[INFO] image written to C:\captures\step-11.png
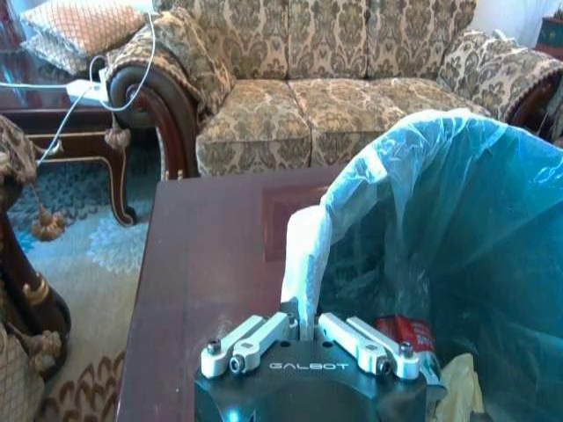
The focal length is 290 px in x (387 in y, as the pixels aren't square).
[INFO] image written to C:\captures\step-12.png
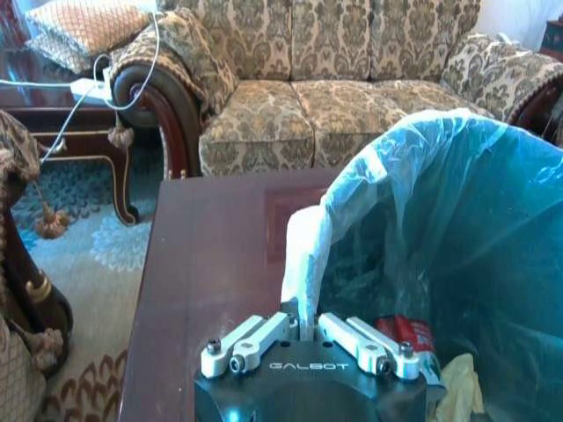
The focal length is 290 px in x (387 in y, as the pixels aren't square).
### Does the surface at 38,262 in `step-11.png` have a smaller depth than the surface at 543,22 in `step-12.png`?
Yes.

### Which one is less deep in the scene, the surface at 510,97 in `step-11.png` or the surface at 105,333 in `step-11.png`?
The surface at 105,333 in `step-11.png`.

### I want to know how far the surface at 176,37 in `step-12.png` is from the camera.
About 1.20 m.

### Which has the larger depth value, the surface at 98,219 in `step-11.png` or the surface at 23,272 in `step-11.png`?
The surface at 98,219 in `step-11.png`.

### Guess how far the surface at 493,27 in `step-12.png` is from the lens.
About 2.21 m.

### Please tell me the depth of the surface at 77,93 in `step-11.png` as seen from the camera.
About 1.21 m.

